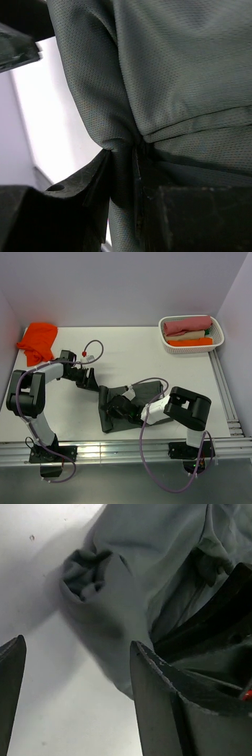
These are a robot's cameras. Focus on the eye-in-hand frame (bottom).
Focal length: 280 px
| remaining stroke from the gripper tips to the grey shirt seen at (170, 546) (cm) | 10 |
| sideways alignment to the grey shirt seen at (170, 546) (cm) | right by 7 |
